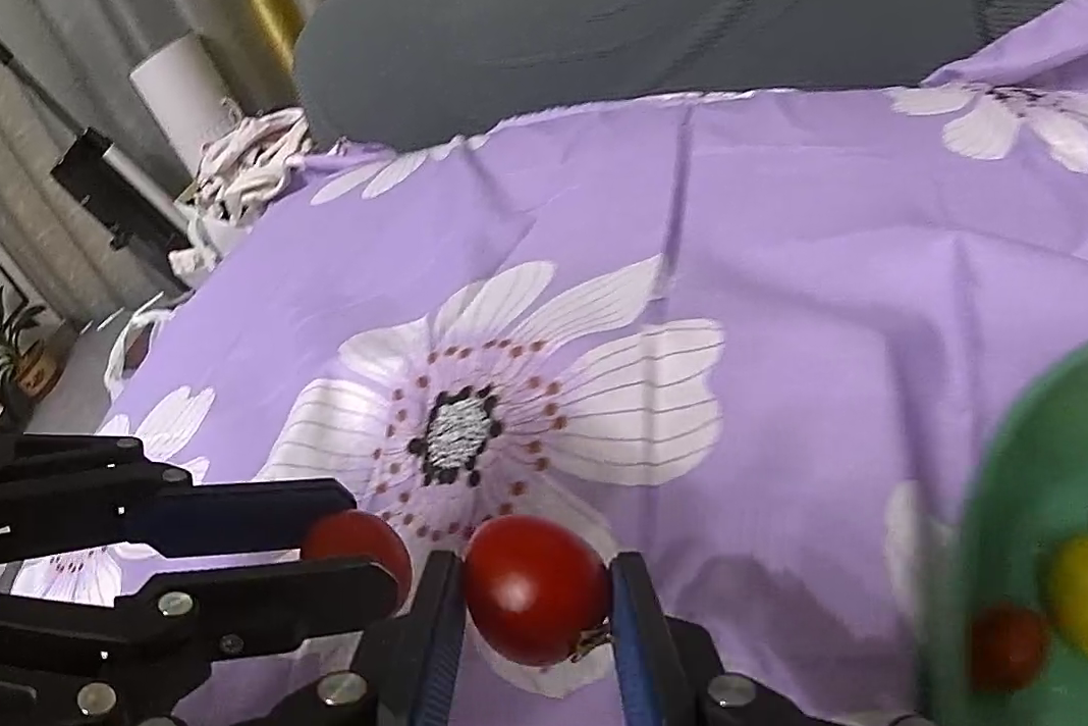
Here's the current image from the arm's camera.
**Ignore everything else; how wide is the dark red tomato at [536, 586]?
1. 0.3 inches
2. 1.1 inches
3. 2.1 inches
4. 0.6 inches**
2

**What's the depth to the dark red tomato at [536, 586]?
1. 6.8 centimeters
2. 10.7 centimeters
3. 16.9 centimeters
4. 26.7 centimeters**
2

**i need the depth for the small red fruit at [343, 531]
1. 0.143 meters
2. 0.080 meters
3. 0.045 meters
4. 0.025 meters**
1

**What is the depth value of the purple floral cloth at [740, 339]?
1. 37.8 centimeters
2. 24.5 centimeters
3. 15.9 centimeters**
2

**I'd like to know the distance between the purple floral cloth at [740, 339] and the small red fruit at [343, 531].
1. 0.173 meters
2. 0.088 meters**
1

